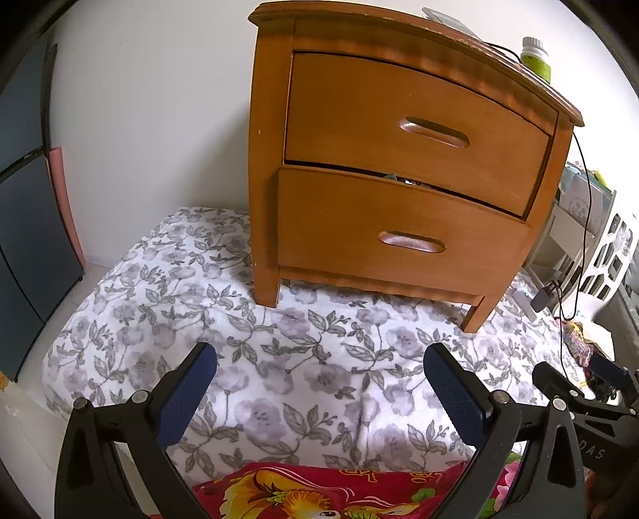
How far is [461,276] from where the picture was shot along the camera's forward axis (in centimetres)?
35.1

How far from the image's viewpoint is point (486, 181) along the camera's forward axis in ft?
0.891

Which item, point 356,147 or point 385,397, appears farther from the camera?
point 385,397

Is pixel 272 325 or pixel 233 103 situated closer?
pixel 272 325

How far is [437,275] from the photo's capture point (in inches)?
13.97

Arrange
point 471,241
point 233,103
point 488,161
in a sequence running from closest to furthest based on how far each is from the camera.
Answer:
point 488,161 → point 471,241 → point 233,103

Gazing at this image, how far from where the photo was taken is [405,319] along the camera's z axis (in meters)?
0.466

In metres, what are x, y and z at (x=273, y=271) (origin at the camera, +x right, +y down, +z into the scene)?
(-0.076, -0.005, 0.406)

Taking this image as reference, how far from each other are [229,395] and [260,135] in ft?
1.198

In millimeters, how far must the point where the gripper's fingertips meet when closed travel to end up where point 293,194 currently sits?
223

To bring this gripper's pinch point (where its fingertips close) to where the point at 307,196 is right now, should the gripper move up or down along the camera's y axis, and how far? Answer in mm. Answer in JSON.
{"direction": "up", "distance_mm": 134}

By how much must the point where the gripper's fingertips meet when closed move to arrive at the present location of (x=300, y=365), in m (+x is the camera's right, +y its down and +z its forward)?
(-0.028, 0.110, 0.238)

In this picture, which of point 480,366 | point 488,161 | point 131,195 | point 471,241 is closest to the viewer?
point 488,161

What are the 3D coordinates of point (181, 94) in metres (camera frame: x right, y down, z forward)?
(-0.427, -0.562, 0.522)

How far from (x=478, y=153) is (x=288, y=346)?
0.415 meters

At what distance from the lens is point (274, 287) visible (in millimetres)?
429

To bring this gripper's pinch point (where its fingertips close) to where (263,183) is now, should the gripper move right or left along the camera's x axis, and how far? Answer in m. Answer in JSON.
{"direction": "left", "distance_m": 0.075}

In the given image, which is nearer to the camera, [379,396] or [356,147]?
[356,147]

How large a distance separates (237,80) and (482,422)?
79.5 centimetres

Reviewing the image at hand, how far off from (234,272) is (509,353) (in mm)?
650

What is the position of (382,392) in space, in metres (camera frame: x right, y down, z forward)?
(0.100, 0.185, 0.345)

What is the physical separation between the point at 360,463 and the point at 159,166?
3.261 feet

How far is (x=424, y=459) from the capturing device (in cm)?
25.6

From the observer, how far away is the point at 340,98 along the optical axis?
0.239 m

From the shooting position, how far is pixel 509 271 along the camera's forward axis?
34.0cm

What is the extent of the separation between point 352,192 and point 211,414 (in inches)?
14.22

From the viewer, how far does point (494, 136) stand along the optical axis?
228 millimetres
